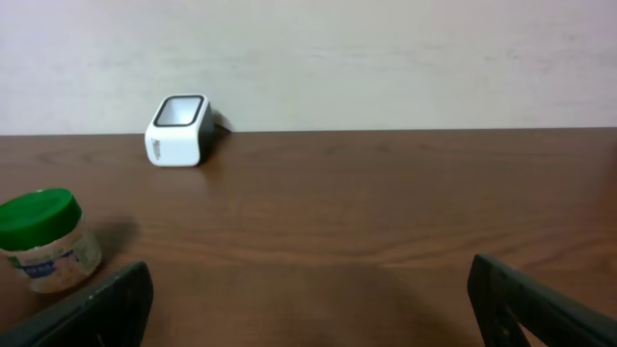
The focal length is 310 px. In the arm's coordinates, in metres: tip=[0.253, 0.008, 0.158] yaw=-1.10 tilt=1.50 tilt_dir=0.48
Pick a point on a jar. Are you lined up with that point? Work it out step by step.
Jar: at (50, 249)
Where the gripper would land, going straight down: below the picture
Gap right in the picture ≈ -0.237 m
Gap up in the picture ≈ 0.142 m
Picture right, in the arm's axes = (cos(yaw), sin(yaw)) = (cos(-1.10), sin(-1.10)) = (0.454, -0.891)
Picture up, in the arm's axes = (-sin(yaw), cos(yaw)) = (0.891, 0.454)
Move = gap right · picture right + gap up · picture up = -0.237 · (0.454, -0.891) + 0.142 · (0.891, 0.454) = (0.019, 0.276) m
Target = tip + move = (0.253, 0.008) + (0.019, 0.276) = (0.272, 0.284) m
Length of the move = √(0.019² + 0.276²) = 0.277 m
Lined up (within 0.02 m)? 0.277 ≥ 0.02, so no
